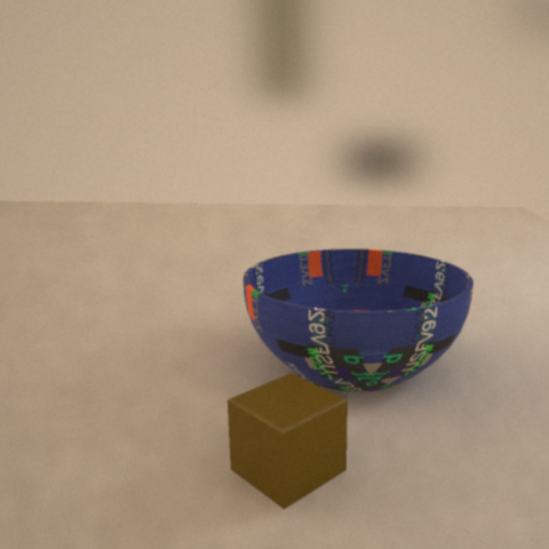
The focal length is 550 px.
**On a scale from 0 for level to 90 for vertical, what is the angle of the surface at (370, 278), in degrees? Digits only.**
74

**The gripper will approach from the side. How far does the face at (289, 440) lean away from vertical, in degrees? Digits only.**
0

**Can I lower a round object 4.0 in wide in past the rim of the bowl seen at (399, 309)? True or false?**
true

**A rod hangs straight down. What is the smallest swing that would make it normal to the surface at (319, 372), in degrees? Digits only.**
52

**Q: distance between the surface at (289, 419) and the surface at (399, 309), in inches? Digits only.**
7.8

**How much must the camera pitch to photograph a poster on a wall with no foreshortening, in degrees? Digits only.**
16

